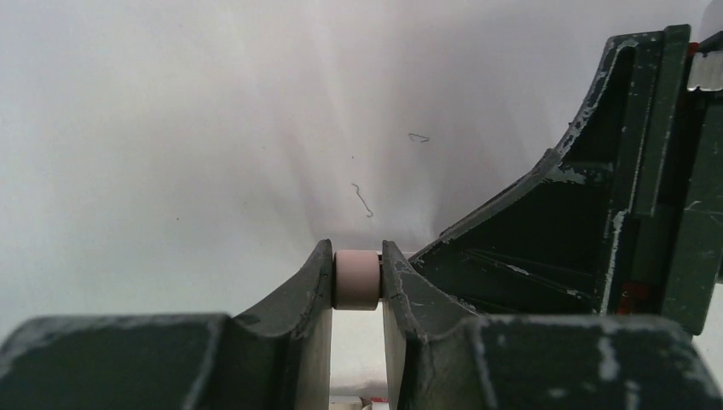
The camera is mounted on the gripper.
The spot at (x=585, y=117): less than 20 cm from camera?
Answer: yes
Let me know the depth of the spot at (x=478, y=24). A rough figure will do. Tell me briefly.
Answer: The spot at (x=478, y=24) has a depth from the camera of 23 cm.
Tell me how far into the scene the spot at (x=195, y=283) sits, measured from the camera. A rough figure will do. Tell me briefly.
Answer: The camera sees the spot at (x=195, y=283) at a depth of 20 cm.
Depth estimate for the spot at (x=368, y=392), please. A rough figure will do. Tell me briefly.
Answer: The depth of the spot at (x=368, y=392) is 19 cm.
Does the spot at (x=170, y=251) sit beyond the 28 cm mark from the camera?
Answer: no
